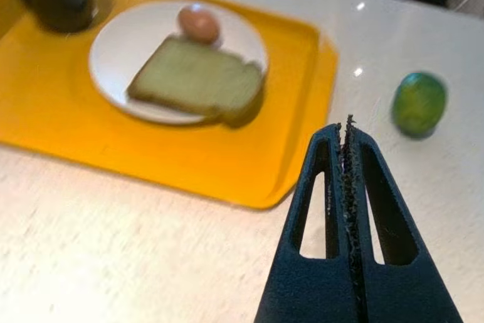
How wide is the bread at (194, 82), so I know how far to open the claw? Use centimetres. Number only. 13.9
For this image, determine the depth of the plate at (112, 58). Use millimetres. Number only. 466
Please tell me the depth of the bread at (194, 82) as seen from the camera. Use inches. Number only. 17.6
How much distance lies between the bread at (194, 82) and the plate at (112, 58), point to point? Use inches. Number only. 4.2
